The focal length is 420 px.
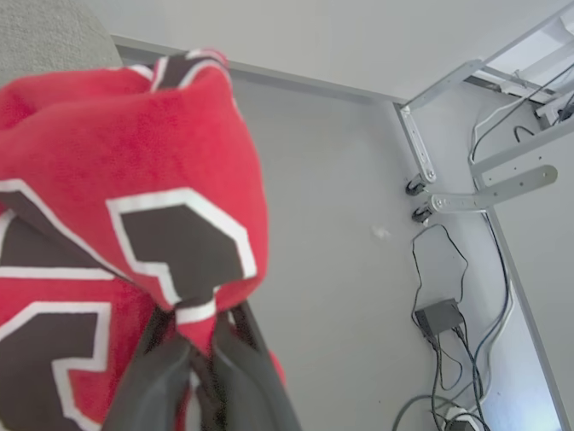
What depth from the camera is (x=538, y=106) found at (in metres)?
1.525

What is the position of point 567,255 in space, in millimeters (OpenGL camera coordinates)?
(433, -63, -761)

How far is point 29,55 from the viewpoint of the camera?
0.925ft

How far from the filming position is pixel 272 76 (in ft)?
2.771

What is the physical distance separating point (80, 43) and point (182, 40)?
1.246 feet

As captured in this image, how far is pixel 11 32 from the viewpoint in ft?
0.910

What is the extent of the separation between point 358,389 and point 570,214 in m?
0.435

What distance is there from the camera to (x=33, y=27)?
29.5 cm

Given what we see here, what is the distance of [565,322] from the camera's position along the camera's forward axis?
75.1 centimetres

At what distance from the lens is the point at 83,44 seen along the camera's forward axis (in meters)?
0.336

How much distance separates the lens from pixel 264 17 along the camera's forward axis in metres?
0.697

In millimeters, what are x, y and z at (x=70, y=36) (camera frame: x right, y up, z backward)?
(-181, 154, -327)

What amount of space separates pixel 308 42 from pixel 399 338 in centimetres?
55.3

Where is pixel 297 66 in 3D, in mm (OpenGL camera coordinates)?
(19, 290, -837)

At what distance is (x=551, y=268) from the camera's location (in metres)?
0.779
